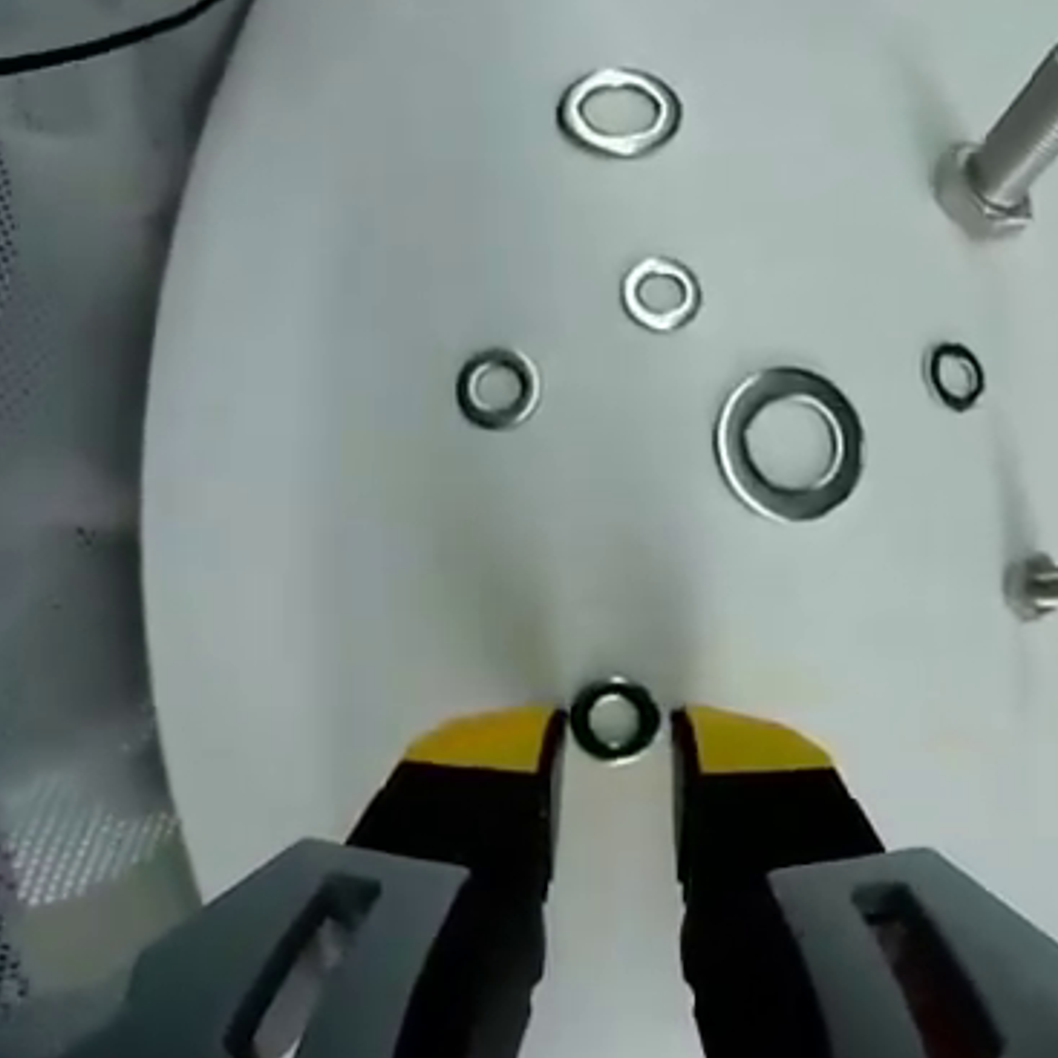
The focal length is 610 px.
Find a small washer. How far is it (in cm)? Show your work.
Location: (497, 358)
Endpoints: (456, 389), (540, 389)
Apparent span = 540 − 456 = 84 px
True span ≈ 1.9 cm
Depth = focal length × true span ÷ apparent span = 610 × 1.9 ÷ 84 = 13.8 cm
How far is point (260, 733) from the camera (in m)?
0.120
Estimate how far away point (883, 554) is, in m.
0.127
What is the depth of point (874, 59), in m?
0.163
